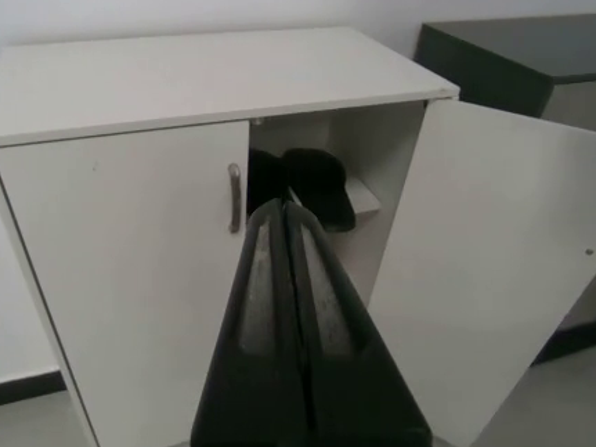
Q1. Guess how far the point at <574, 222> is from the lens. Give it in millimeters.
A1. Approx. 593 millimetres.

Q2. What distance is the point at <538, 402> from the camera at in millimeters?
A2. Approx. 1314 millimetres.

Q3. What distance is the point at <488, 199> from the camera at in millimeters?
A3. Approx. 622 millimetres.

Q4. Let me know the depth of the point at <522, 305>. Give it in millimeters.
A4. Approx. 686 millimetres.

Q5. What depth does the camera see the point at <445, 166> at in millimeters?
A5. Approx. 621 millimetres.

Q6. Find the depth of the point at <551, 114>. Give it in millimeters.
A6. Approx. 667 millimetres.

Q7. how far away is the point at <387, 159> from the camera in this shot
Give it in millimeters.
A7. Approx. 713 millimetres.

